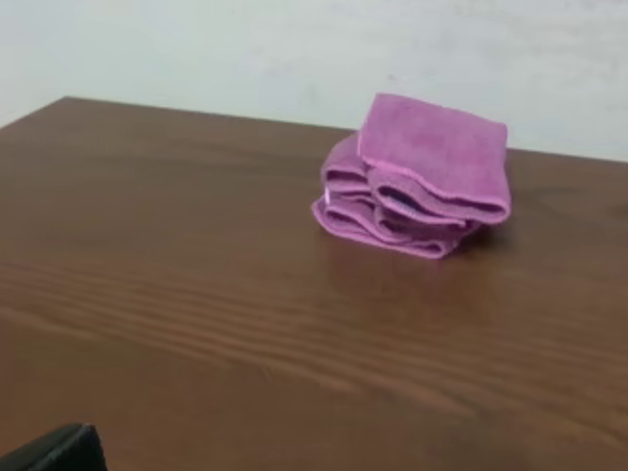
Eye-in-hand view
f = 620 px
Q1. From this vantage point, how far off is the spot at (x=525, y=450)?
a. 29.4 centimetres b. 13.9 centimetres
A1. a. 29.4 centimetres

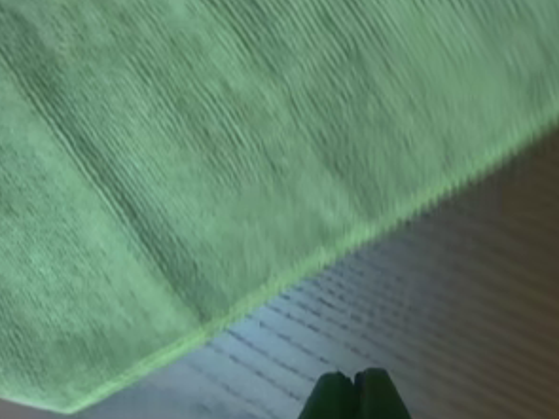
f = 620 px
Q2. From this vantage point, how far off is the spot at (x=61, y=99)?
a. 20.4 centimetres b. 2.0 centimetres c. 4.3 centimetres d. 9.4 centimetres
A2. a. 20.4 centimetres

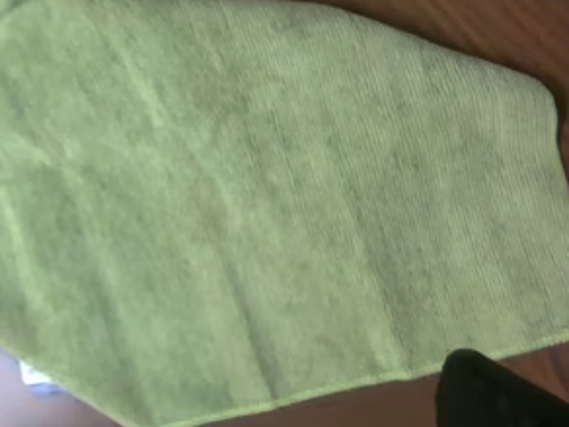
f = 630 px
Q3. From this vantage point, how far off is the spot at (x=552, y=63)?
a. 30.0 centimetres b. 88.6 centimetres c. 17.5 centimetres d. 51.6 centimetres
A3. a. 30.0 centimetres

